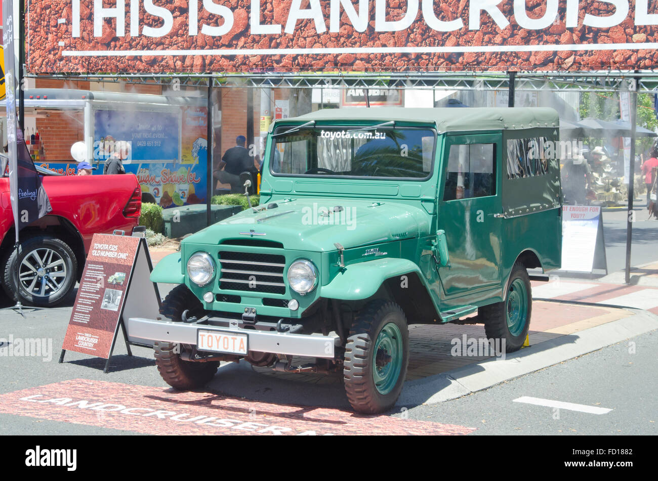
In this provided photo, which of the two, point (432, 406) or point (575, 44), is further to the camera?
point (575, 44)

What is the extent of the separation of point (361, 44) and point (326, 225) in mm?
6859

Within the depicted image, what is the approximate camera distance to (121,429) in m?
5.71

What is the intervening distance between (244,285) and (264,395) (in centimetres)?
108

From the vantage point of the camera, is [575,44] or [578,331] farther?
[575,44]

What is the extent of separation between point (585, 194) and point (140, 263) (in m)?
24.0

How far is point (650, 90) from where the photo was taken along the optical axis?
11.4 meters

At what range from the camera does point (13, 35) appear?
34.5ft

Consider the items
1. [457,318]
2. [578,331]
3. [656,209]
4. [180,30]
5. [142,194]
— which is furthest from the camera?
[656,209]

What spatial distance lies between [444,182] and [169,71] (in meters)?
8.10

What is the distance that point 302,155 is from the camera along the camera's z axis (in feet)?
24.9

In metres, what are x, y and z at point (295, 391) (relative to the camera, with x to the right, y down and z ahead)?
(-0.27, 1.23, 6.96)

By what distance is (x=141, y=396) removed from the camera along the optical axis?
21.9 ft

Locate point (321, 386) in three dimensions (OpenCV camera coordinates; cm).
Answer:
(-6, 122, 712)

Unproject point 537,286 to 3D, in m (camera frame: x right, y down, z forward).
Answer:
(3.12, 0.69, 12.74)

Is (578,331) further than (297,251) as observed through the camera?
Yes

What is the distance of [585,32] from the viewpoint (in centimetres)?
1120

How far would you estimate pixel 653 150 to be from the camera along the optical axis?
2748 cm

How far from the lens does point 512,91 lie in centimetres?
1102

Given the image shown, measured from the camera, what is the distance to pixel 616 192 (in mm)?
30250

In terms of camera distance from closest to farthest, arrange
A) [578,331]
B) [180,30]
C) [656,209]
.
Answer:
[578,331], [180,30], [656,209]

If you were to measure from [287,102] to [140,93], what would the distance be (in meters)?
3.91

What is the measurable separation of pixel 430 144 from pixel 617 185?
84.3ft
